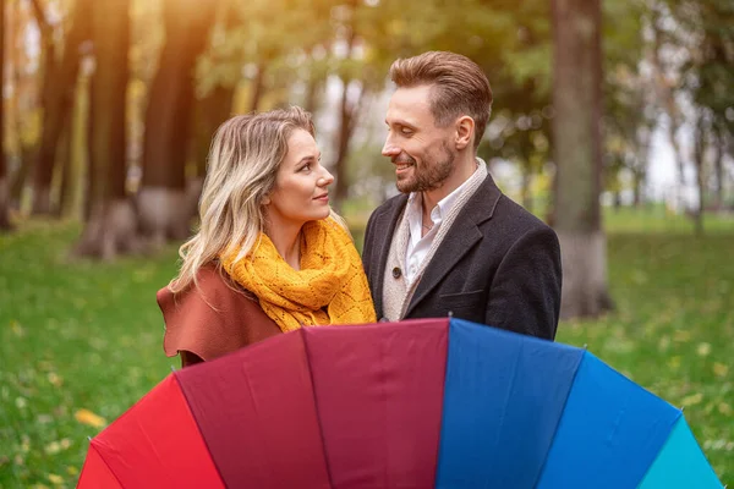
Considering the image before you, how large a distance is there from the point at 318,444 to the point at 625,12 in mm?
17166

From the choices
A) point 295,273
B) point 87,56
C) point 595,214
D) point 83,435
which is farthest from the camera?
point 87,56

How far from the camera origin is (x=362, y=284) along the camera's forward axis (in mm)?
3561

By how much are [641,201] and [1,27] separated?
99.6 ft

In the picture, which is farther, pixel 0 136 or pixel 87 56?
pixel 87 56

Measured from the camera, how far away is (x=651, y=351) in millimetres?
9938

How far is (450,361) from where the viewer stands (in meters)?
2.47

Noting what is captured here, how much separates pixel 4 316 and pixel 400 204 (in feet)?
32.9

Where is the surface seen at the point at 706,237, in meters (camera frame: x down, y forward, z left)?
(-0.18, 26.61, -9.05)

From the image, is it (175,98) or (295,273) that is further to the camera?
(175,98)

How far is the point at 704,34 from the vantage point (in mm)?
24891

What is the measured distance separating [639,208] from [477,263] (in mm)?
47198

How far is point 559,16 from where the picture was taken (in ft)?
39.7

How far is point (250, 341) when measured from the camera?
320 centimetres

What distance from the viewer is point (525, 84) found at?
23.3m

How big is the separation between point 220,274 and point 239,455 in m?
0.84

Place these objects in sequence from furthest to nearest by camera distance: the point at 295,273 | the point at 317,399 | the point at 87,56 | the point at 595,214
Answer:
1. the point at 87,56
2. the point at 595,214
3. the point at 295,273
4. the point at 317,399

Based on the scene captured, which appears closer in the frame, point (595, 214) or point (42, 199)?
point (595, 214)

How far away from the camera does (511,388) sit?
2471 millimetres

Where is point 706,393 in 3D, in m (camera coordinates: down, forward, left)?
(1.18, 7.93, -2.70)

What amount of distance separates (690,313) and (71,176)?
3354 centimetres

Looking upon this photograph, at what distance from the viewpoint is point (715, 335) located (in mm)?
10820

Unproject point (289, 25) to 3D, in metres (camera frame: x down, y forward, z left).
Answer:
(-4.42, 20.08, 1.56)
